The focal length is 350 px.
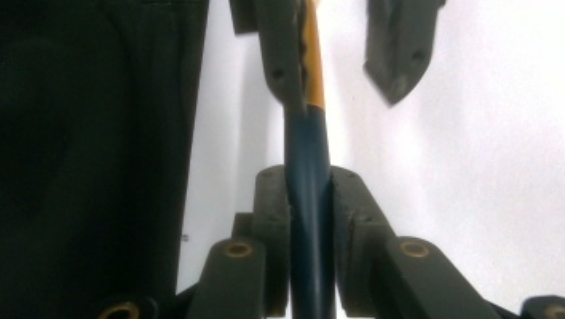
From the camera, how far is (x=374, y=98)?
174 mm

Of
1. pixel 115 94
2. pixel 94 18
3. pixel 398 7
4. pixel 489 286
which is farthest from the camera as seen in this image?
pixel 94 18

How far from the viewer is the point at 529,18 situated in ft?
0.62

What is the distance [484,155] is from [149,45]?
0.23 m

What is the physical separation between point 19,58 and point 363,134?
20.3cm

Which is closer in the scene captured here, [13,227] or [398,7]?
[398,7]

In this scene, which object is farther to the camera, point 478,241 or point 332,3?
point 332,3

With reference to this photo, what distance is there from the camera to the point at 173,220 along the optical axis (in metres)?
0.17

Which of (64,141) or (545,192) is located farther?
(64,141)

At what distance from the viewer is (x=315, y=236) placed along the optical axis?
8.5cm

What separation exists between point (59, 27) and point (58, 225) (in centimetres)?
13.1

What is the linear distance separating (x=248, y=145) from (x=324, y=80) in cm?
5.2

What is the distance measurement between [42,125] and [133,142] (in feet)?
0.16

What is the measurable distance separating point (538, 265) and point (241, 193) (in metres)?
0.13

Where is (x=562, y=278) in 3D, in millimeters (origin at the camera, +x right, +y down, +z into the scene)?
(120, 51, 149)

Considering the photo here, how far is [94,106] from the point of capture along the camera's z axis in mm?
200

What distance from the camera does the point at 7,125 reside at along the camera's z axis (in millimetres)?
183

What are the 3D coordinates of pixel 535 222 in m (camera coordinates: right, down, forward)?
(0.113, 0.028, 0.157)

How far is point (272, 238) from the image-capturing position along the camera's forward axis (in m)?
0.08

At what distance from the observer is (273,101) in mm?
174

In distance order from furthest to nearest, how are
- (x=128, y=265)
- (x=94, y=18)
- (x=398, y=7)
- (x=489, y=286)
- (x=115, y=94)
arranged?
1. (x=94, y=18)
2. (x=115, y=94)
3. (x=128, y=265)
4. (x=489, y=286)
5. (x=398, y=7)

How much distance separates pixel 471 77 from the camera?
0.18 meters

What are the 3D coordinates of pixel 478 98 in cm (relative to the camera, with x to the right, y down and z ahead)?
(9.7, -3.0, 17.5)
